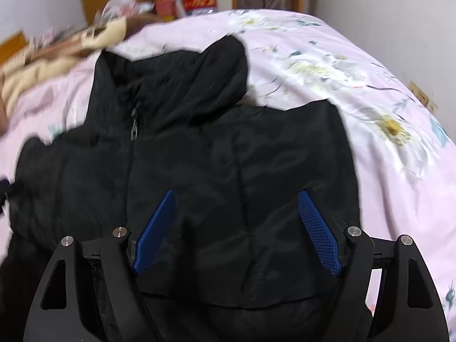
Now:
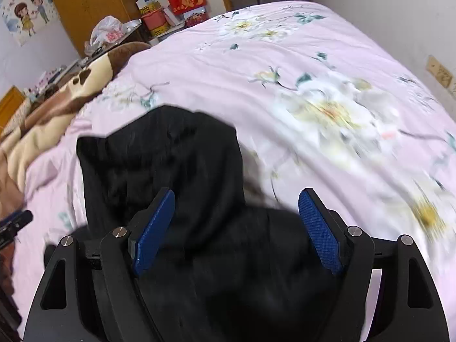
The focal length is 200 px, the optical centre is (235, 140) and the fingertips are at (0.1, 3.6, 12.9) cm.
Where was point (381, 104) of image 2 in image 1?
[353, 68]
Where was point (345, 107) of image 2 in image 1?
[325, 69]
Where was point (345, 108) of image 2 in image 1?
[325, 70]
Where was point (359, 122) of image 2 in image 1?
[335, 78]
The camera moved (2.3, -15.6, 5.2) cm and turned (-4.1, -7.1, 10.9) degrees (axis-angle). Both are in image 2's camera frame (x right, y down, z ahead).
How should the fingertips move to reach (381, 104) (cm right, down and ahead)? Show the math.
Match in image 1: (353, 68)
Lens distortion: too large to triangulate
Depth by eye ≈ 23.6 cm
Right of the camera ≈ 21.7 cm
Down from the camera ≈ -5.3 cm
Offset = (right, down, depth) - fingertips = (21.7, -5.3, 23.6) - (0.1, 3.6, 12.9) = (21.6, -8.9, 10.7) cm
Between the fingers? no
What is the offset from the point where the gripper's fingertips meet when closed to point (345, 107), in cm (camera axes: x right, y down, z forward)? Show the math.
Match in image 1: (325, 69)
Lens distortion: too large to triangulate
Depth by eye ≈ 26.7 cm
Right of the camera ≈ 16.7 cm
Down from the camera ≈ -5.1 cm
Offset = (right, down, depth) - fingertips = (16.7, -5.1, 26.7) - (0.1, 3.6, 12.9) = (16.6, -8.7, 13.8) cm
Between the fingers? no
